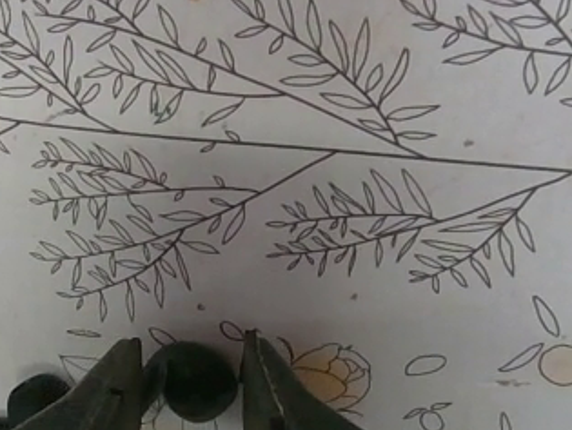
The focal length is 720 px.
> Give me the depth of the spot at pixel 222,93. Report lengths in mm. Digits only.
131
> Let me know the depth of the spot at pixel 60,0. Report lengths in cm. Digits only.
12.9
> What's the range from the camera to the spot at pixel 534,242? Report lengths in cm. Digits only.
13.4
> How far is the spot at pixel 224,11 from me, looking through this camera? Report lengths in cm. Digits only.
12.6
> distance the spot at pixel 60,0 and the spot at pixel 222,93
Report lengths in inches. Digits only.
1.3
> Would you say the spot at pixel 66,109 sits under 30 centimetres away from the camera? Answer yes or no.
Yes.
